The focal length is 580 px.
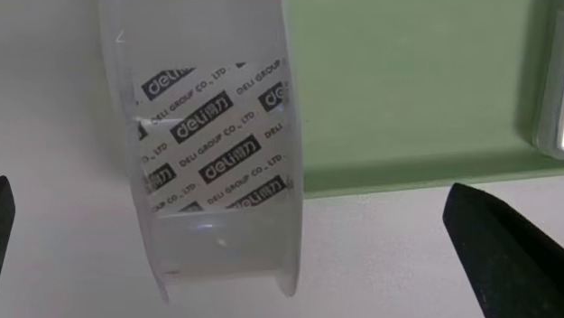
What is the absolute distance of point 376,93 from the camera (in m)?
0.222

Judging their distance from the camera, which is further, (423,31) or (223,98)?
(423,31)

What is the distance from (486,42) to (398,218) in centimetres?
7.0

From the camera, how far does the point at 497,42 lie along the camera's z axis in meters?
0.223

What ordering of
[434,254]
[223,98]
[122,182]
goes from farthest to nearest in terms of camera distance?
[434,254]
[122,182]
[223,98]

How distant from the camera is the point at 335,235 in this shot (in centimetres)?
23.8

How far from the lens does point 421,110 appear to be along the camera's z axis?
226 mm

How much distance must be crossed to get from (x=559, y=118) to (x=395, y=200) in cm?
6.1

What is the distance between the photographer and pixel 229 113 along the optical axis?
4.62 inches

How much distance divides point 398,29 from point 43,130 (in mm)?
133

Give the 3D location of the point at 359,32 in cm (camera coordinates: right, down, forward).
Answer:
(2.5, -4.3, 21.5)

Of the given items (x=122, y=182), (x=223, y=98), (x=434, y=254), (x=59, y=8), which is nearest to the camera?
(x=223, y=98)

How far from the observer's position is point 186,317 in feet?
0.788

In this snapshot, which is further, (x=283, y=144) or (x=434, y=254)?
(x=434, y=254)

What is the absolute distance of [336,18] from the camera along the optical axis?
0.696ft

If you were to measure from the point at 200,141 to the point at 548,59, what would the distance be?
0.154 meters

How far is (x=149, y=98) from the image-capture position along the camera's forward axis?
114mm

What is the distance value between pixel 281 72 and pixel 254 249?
0.038 meters

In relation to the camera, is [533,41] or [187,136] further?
[533,41]

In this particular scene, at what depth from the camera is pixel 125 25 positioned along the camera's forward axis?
114 millimetres

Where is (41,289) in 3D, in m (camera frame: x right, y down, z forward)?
(-0.100, 0.054, 0.228)

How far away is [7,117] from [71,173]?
32mm

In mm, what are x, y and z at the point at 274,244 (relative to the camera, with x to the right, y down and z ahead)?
(-2, 19, 128)
